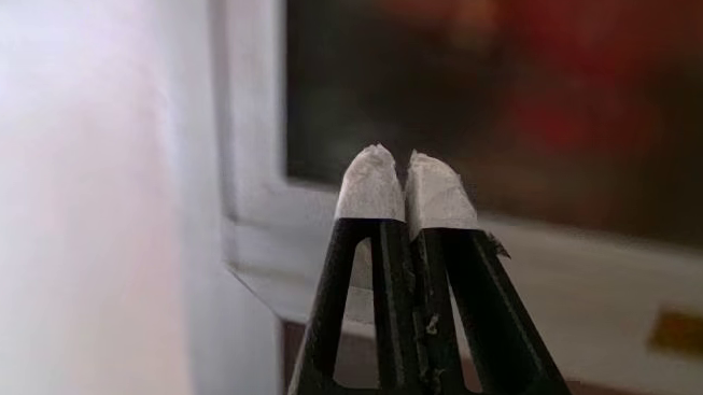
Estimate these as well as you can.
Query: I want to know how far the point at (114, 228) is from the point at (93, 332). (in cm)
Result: 18.5 cm.
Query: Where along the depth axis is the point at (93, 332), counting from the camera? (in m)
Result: 0.876 m.
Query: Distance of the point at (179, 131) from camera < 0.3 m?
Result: No.
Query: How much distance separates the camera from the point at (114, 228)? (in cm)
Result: 76.9 cm.
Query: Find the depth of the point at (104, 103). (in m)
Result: 0.682 m.
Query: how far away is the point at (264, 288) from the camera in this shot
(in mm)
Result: 455 mm.
